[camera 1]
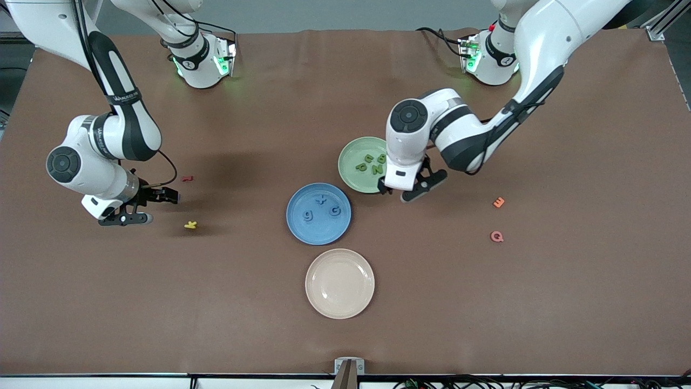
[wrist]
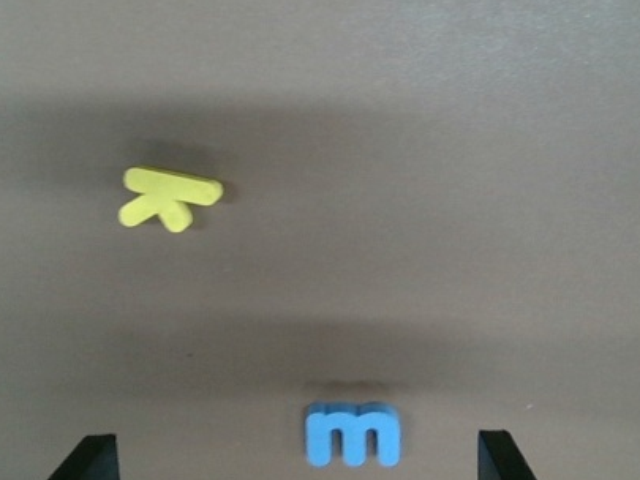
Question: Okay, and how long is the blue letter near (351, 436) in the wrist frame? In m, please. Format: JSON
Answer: {"answer_m": 0.038}

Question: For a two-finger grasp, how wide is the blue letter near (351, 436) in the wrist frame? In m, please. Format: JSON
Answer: {"answer_m": 0.025}

